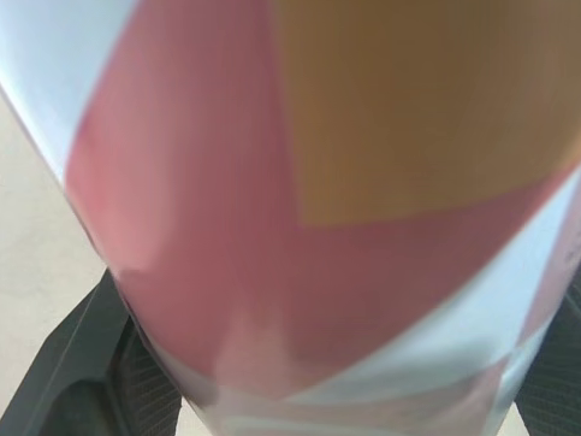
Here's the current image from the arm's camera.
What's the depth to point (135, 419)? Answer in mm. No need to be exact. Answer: 64
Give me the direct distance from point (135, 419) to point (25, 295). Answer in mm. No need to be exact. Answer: 89
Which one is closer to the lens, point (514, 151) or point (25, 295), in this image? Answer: point (514, 151)
